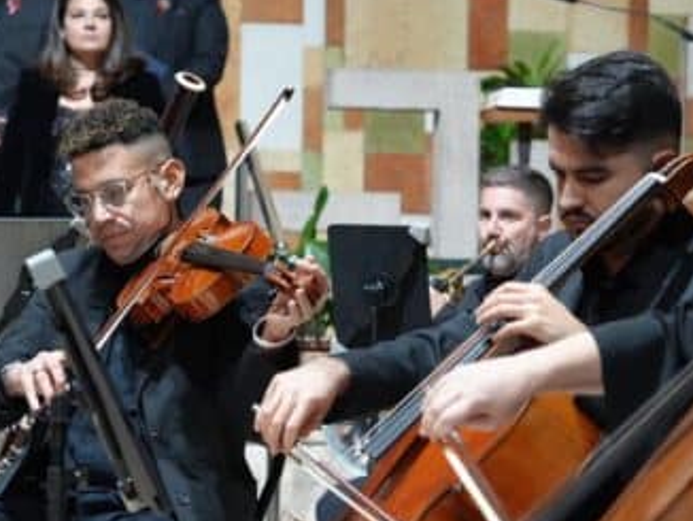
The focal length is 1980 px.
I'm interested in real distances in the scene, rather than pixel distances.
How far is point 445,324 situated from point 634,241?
368mm

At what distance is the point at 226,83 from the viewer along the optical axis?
23.3 feet

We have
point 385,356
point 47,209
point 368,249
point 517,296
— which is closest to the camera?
point 517,296

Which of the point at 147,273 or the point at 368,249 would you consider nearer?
the point at 147,273

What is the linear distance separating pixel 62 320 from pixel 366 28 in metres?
4.90

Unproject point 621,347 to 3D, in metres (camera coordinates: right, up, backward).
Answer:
(0.30, -0.09, -2.15)

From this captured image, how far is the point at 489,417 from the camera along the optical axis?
6.44 feet

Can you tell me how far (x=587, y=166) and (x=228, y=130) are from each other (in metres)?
4.68

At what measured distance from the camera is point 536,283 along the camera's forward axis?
2.33 metres

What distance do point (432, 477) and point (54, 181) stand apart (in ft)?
8.41

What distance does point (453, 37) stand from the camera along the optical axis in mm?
7253

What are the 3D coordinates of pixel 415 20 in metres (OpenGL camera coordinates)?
(0.25, 0.87, -7.24)

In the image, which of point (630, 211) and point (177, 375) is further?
point (177, 375)

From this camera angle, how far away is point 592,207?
2484mm

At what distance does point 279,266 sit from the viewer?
291 centimetres

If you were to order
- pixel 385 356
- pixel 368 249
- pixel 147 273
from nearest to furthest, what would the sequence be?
pixel 385 356, pixel 147 273, pixel 368 249

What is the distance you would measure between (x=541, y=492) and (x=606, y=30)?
5.22 metres

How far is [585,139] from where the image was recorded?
2453 mm

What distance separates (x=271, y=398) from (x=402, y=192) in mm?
4866

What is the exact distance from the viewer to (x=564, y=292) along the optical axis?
256 centimetres

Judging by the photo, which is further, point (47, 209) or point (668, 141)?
point (47, 209)

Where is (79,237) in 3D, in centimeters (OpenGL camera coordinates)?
(-51, 4, -376)

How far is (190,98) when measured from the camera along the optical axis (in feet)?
12.6
